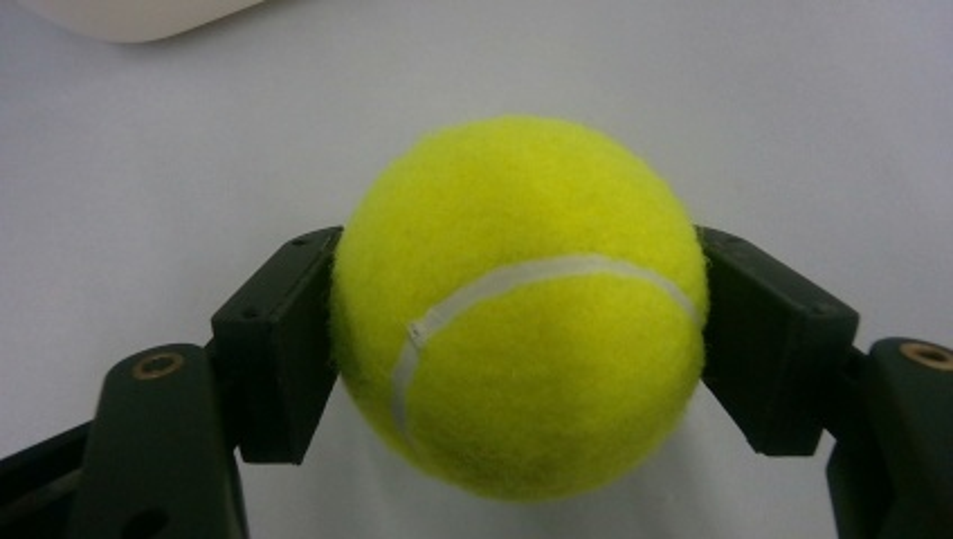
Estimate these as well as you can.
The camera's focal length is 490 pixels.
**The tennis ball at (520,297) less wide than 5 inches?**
yep

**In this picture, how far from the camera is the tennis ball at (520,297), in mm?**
67 millimeters

